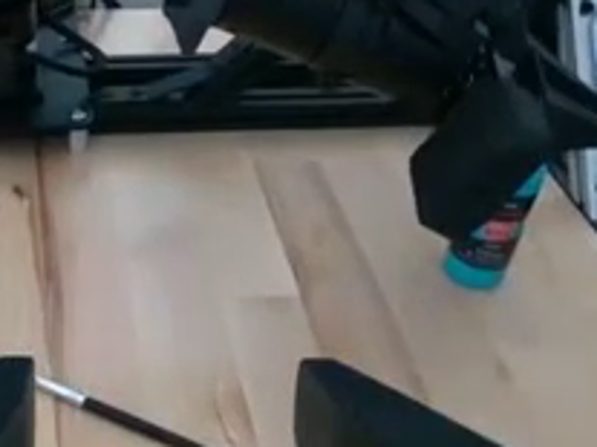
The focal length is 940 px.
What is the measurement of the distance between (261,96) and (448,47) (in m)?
0.248

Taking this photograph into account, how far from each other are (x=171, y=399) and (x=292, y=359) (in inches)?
2.73

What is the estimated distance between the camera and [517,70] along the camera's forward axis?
0.436m

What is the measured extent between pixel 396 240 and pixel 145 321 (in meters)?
0.168

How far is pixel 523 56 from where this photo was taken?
43.5 centimetres

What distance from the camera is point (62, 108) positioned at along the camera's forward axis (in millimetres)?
593

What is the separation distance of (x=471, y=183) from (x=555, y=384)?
0.469ft

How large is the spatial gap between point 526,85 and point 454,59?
32 mm

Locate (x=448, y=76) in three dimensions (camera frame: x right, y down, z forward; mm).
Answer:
(62, -64, 434)

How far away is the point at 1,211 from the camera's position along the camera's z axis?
536 millimetres

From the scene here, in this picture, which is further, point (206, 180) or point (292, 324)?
point (206, 180)

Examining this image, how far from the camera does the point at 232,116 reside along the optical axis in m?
0.641

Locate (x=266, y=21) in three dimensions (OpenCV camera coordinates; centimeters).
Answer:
(-1.6, -8.9, 42.0)

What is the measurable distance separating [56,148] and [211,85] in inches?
4.40

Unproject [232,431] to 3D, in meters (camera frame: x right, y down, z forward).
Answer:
(-0.032, 0.097, 0.440)

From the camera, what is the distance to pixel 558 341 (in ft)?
1.737

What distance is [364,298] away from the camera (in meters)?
0.532

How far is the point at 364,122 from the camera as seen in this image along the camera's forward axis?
0.674 metres

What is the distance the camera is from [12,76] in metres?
0.575
